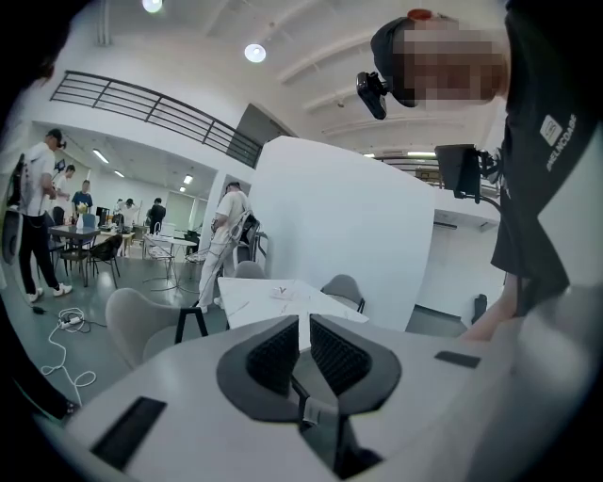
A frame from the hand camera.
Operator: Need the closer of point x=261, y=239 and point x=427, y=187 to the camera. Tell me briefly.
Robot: Between point x=261, y=239 and point x=427, y=187, the one closer to the camera is point x=427, y=187.
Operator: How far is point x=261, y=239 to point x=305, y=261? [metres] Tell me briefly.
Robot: A straight line from point x=261, y=239 to point x=305, y=261 would be 0.89 m long.
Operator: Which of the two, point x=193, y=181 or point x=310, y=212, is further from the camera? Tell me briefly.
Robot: From the camera's viewpoint, the farther of point x=193, y=181 and point x=310, y=212 is point x=193, y=181.
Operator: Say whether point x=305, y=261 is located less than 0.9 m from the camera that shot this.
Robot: No.
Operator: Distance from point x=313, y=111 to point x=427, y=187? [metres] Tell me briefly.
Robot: A straight line from point x=427, y=187 to point x=313, y=111 would be 5.18 m long.
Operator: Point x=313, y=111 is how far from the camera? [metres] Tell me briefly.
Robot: The depth of point x=313, y=111 is 4.11 m.
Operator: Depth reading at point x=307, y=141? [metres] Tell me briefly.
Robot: Seen from the camera, point x=307, y=141 lies at a depth of 2.47 m.
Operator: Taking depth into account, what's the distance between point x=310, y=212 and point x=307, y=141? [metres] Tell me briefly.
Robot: Straight-line distance, point x=310, y=212 to point x=307, y=141: 1.56 m.
